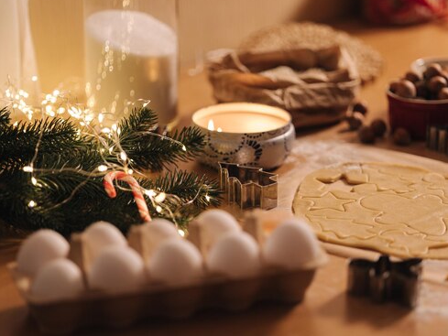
> what length is the candle in ceramic holder
0.4 ft.
> Which one is farther, camera-wise: the metal cookie cutter at pixel (386,279) or the candle in ceramic holder?
The candle in ceramic holder.
> Looking at this photo, what's the depth of the rolled raw dough?
4.5 ft.
